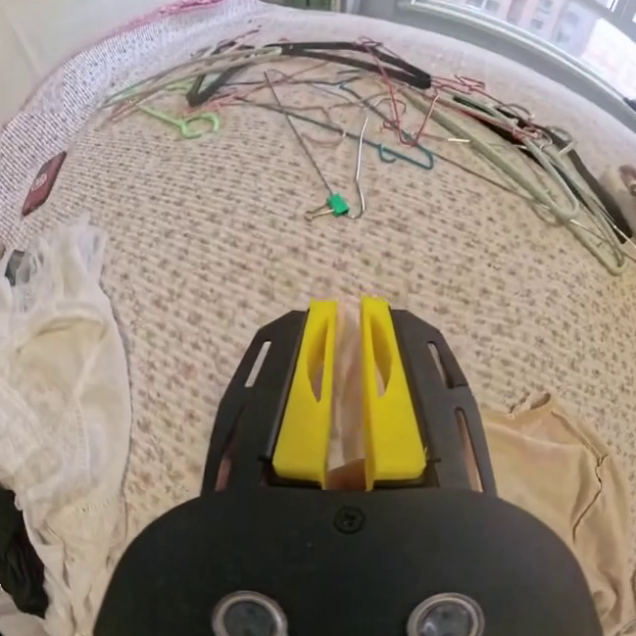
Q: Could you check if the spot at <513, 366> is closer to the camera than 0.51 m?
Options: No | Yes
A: Yes
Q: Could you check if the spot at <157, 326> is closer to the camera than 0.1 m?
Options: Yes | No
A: No
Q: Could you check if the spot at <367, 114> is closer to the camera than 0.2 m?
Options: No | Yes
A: No
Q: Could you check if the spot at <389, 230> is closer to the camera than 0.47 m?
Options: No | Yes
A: Yes
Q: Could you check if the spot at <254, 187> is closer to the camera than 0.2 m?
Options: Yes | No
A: No
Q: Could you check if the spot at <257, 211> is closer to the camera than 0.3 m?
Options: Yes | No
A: No
